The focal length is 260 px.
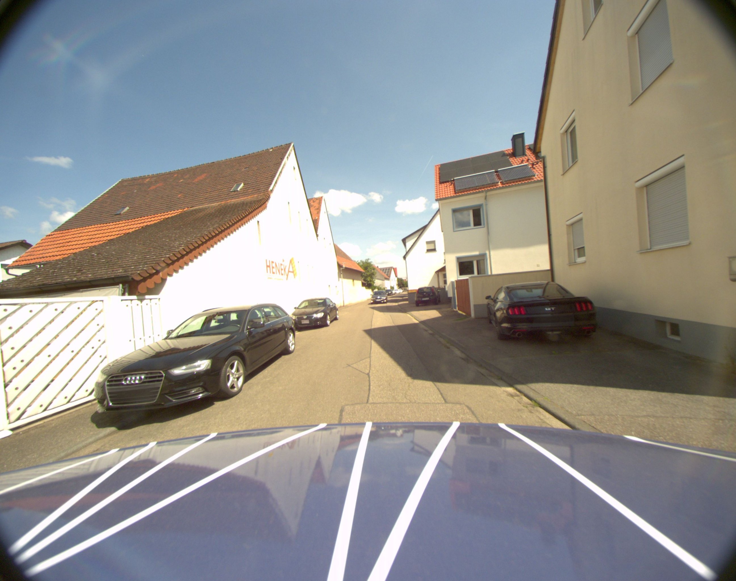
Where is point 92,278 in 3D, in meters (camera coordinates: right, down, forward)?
(-6.06, -0.33, 5.66)

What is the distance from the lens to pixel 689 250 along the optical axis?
13.0ft

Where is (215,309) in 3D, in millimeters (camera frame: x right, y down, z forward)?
(-4425, 458, 7416)

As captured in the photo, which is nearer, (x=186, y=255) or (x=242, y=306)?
(x=186, y=255)

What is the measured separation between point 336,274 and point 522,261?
60.9 ft

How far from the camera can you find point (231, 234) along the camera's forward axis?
27.1 feet

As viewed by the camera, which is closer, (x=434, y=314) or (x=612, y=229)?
(x=612, y=229)

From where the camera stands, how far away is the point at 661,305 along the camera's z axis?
15.2 ft

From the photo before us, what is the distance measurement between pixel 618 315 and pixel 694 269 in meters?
2.31

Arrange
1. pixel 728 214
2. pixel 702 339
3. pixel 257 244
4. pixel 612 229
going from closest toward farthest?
pixel 728 214 → pixel 702 339 → pixel 612 229 → pixel 257 244

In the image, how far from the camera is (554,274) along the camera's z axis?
9.49 m

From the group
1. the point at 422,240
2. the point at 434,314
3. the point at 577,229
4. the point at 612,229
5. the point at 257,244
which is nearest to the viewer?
the point at 612,229

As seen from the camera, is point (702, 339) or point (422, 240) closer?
point (702, 339)

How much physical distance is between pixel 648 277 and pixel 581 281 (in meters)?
2.73

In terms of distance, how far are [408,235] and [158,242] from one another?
85.1 feet

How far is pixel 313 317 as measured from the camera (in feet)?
38.1

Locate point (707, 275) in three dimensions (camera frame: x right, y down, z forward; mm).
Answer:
(4883, -262, 3737)

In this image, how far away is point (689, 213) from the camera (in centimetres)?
395

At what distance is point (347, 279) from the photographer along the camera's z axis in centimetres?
3302

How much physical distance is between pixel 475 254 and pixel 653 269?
10.3 meters

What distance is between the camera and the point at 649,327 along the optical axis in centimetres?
495

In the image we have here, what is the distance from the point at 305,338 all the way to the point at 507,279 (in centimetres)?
826

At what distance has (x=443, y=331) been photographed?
9147mm
